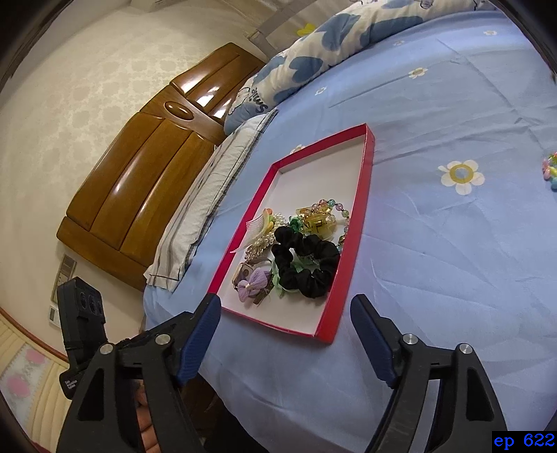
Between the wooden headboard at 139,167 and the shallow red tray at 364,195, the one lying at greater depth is the wooden headboard.
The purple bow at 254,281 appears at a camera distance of 0.246 m.
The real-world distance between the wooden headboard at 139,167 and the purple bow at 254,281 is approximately 0.923 m.
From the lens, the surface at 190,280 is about 0.460 m away.
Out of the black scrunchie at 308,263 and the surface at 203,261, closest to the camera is the black scrunchie at 308,263.
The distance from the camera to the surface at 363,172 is 0.218 m.
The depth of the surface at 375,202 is 0.210 m.
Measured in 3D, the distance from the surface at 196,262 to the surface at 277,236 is 0.340 m.
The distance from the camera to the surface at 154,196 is 0.837 m.
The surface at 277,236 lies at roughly 0.218 m from the camera.
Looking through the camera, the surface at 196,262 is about 0.485 m away.
